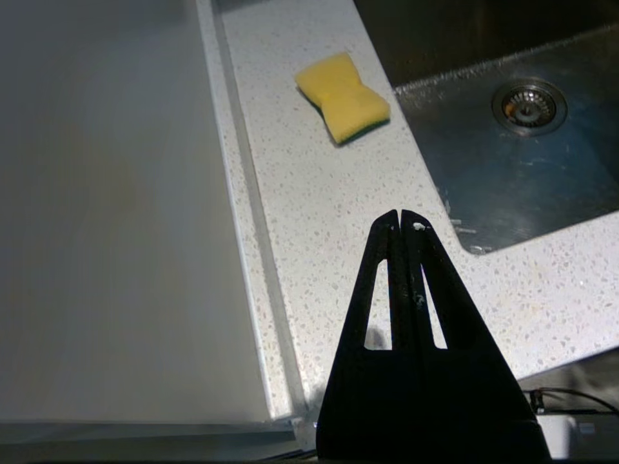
Query: Before I do anything, I need to know how wide the drain located at [528, 102] is. Report lengths in centimeters.
Result: 11.5
Query: Which is farther away in this picture, the drain located at [528, 102] or the yellow sponge?
Result: drain
